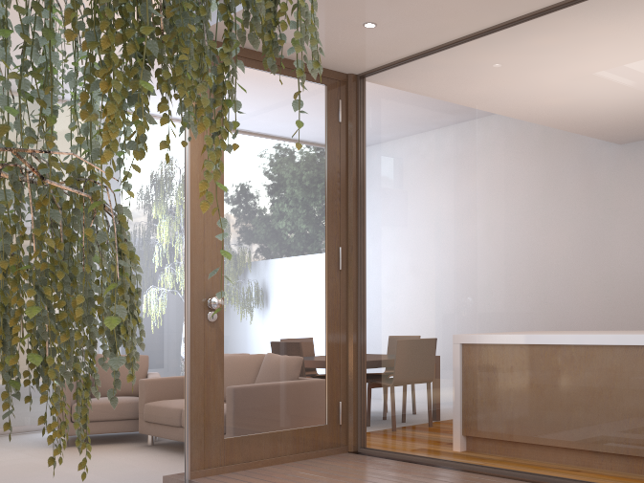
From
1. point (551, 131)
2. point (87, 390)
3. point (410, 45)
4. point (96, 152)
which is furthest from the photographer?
point (410, 45)

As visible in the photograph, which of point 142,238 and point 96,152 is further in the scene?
point 142,238

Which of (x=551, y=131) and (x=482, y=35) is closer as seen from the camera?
(x=551, y=131)

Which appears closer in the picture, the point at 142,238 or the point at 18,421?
the point at 18,421

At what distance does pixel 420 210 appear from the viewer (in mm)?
4856

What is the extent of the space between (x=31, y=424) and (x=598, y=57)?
3242mm

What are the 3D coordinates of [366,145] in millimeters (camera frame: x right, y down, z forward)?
(283, -616, 5328)

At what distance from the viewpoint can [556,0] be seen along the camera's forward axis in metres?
4.06

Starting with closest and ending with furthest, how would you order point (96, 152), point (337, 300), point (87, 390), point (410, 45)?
point (96, 152) → point (87, 390) → point (410, 45) → point (337, 300)

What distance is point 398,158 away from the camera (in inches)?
199

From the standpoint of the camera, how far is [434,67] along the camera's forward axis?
4832 mm

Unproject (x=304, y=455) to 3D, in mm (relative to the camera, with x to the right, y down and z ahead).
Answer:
(-81, 1323, 4995)

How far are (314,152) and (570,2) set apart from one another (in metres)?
1.88

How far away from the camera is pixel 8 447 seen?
13.4 ft

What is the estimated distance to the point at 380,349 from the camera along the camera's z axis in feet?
16.7

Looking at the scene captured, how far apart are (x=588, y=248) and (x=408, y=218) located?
1377 mm

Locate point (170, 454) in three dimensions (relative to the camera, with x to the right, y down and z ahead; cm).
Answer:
(-78, 116, 453)

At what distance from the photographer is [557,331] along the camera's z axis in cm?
394

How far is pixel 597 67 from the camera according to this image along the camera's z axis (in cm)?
386

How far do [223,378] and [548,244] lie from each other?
6.54ft

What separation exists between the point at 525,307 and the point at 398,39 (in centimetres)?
174

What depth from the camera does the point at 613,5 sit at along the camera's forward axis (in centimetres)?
381

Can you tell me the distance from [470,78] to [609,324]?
5.53 feet
